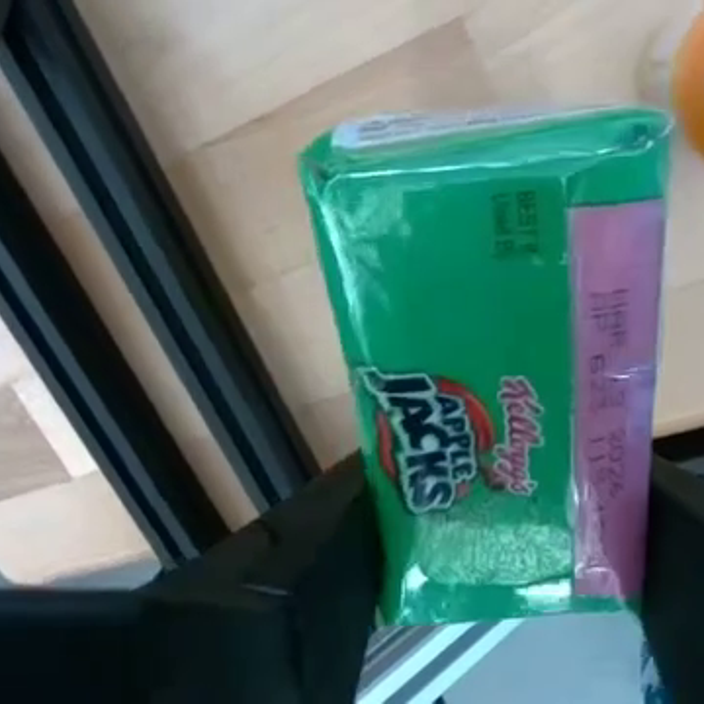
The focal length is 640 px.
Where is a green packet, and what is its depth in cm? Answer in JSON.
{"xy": [487, 212], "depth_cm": 6.9}
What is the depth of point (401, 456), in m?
0.081
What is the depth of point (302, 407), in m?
0.235
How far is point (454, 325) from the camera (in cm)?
7.4
